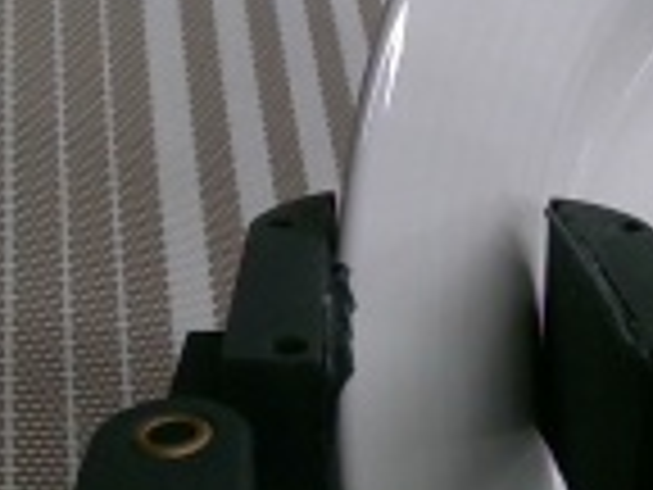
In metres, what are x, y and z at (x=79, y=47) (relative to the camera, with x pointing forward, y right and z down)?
(0.260, -0.065, -0.052)

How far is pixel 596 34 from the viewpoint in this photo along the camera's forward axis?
0.376 ft

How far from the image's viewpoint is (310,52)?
30.9 cm

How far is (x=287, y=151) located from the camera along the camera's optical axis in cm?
28.1

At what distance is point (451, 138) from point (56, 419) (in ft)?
0.455

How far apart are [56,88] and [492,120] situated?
17.5 centimetres

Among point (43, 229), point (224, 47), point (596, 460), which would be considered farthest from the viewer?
point (224, 47)

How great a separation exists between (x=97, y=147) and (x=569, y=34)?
6.39 inches

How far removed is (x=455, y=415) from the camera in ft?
0.297

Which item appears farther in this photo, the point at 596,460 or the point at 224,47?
the point at 224,47

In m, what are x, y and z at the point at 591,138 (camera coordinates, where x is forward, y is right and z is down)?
(0.131, 0.036, -0.014)

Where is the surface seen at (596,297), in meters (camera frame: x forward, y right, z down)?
(0.083, 0.023, 0.004)

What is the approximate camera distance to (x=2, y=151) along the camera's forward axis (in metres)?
0.232

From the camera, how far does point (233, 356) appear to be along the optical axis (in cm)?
7.4

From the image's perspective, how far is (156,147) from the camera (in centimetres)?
25.7

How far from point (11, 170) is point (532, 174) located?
16.0cm

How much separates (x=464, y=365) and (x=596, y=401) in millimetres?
15

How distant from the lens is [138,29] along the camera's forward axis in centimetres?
27.5

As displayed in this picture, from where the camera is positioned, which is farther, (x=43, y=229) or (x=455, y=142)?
(x=43, y=229)

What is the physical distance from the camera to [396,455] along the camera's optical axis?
86 millimetres

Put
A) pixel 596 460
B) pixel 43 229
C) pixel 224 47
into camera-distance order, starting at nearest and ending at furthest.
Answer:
pixel 596 460, pixel 43 229, pixel 224 47
